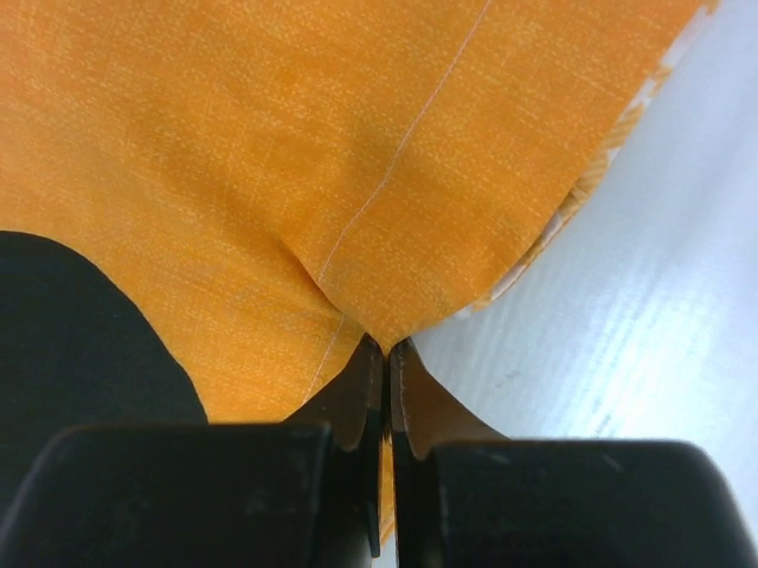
the placemat at 296,142 from gripper fingertips:
7 cm
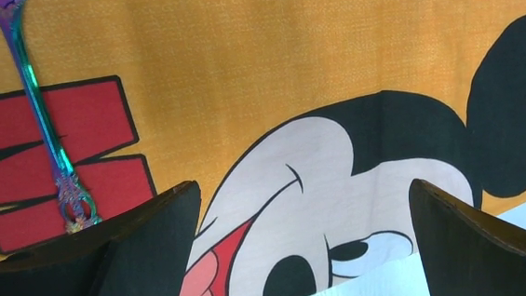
the iridescent fork at 40,105 from gripper fingertips:
12 cm
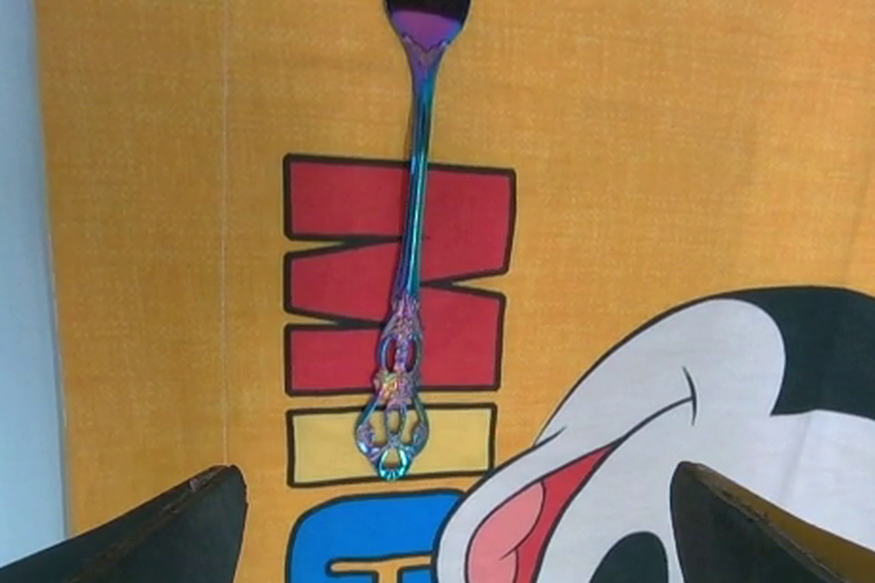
the iridescent fork at 412,217 from gripper fingertips:
11 cm
